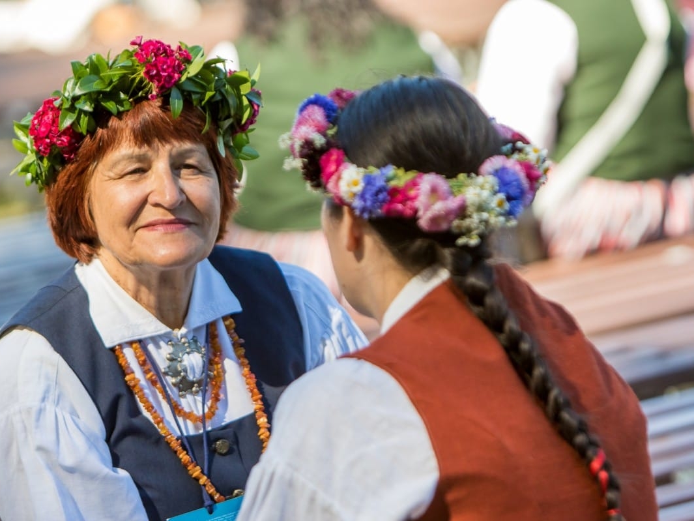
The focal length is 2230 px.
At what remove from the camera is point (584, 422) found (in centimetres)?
317

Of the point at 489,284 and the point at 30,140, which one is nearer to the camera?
the point at 489,284

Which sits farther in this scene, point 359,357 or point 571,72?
point 571,72

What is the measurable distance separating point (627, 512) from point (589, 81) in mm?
5945

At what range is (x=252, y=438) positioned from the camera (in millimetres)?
4333

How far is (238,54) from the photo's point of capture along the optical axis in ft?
28.8

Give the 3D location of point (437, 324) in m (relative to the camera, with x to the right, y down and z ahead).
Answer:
(0.13, 0.09, 3.17)

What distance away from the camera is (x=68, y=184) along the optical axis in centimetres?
419

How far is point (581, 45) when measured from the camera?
29.3 ft

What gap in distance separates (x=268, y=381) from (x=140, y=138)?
64cm

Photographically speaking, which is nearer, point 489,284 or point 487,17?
point 489,284

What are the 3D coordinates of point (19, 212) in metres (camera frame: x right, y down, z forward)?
(-2.28, -0.33, 15.56)

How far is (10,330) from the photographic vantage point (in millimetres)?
4101

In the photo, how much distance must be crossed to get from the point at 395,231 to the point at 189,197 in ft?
3.10

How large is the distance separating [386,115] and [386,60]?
5503 mm

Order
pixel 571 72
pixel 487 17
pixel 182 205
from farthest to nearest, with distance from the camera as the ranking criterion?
pixel 487 17, pixel 571 72, pixel 182 205

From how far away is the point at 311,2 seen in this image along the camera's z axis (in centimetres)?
883

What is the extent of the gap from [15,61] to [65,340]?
1236cm

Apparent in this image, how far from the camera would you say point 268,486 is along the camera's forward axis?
3.05 meters

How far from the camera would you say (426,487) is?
2927 mm

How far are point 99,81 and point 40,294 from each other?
0.46m

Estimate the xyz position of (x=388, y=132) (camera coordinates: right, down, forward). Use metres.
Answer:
(0.06, -0.19, 3.25)

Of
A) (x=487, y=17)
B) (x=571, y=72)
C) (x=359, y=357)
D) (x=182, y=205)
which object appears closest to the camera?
(x=359, y=357)
